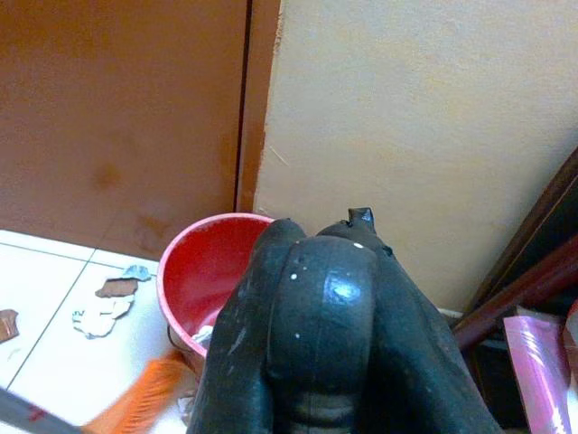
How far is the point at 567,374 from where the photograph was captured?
509 mm

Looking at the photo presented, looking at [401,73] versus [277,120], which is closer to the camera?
[401,73]

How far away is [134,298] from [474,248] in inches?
28.46

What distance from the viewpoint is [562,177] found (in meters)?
0.506

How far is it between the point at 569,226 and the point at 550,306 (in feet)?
0.437

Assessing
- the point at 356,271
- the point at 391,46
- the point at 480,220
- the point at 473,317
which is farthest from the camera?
the point at 473,317

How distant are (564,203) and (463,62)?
251 mm

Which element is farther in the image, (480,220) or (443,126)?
(480,220)

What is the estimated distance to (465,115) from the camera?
0.489 metres

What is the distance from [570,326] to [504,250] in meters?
0.152

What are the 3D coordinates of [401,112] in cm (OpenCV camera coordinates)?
(15.6, -13.6, 50.2)

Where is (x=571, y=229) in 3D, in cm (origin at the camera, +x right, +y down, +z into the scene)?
(40.5, 2.6, 52.0)

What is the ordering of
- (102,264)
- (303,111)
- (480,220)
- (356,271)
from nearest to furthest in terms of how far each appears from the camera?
(356,271)
(303,111)
(480,220)
(102,264)

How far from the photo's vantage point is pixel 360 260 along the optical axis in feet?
0.210

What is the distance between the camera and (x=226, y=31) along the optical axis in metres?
0.463

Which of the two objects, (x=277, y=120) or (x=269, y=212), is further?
(x=269, y=212)

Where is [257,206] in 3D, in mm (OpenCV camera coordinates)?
(-59, -9, 703)

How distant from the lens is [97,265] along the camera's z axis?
2.812 ft

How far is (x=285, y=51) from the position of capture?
0.470 meters

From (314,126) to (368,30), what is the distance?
15.2cm

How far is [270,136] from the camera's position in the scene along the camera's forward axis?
22.61 inches

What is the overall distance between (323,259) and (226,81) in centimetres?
50.2

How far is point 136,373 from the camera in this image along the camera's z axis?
2.469 ft
